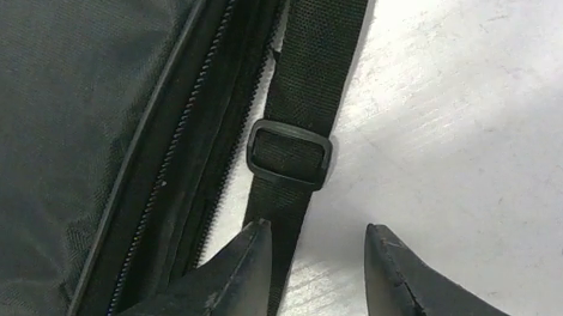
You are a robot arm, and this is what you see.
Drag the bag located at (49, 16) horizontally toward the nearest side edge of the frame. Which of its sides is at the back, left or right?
right
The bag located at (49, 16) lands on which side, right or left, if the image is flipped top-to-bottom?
left
